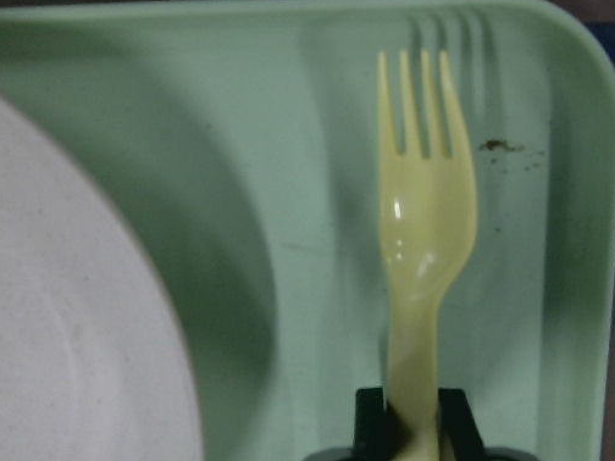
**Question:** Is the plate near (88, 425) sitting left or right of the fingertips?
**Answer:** Left!

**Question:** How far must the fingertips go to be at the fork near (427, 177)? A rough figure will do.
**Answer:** Around 7 centimeters to the fork near (427, 177).

